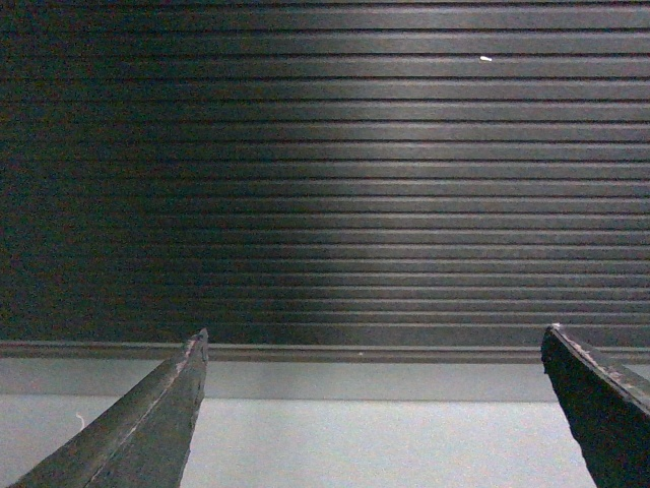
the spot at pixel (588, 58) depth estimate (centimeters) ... 43
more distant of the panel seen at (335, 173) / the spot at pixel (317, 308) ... spot at pixel (317, 308)
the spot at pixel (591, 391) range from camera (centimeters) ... 8
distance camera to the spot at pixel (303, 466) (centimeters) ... 62
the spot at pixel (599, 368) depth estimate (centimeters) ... 8
